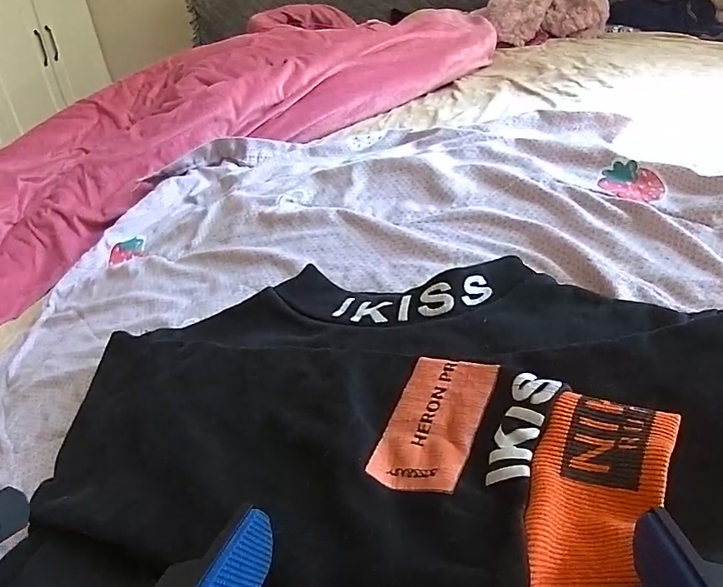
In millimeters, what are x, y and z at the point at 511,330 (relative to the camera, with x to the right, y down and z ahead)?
(76, 18, 254)

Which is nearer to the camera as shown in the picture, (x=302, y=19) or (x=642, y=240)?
(x=642, y=240)

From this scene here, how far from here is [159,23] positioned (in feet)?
7.388

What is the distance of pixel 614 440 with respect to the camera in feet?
0.554

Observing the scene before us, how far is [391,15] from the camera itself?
1808mm

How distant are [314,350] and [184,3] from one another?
2.582 metres

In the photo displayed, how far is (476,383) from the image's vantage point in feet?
0.724

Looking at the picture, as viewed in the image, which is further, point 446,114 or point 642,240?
point 446,114

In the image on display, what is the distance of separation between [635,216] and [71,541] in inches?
16.51

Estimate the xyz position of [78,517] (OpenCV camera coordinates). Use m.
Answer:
(-0.149, 0.103, 0.213)

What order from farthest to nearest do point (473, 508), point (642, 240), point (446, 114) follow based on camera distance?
point (446, 114) > point (642, 240) > point (473, 508)

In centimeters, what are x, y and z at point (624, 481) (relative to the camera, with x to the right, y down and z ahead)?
(9.2, 6.5, 15.4)

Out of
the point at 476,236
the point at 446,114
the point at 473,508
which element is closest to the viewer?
the point at 473,508

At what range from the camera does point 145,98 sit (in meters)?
1.018

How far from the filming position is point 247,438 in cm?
22.7

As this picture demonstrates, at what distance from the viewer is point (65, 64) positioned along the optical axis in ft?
7.224

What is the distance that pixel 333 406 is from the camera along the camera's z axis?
0.229 meters

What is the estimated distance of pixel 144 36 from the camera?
2.316 m

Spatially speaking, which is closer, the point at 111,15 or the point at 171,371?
the point at 171,371

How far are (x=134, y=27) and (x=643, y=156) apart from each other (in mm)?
2758

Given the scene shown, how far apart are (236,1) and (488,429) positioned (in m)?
2.292

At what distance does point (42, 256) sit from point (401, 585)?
788 mm

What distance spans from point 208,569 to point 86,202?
2.677ft
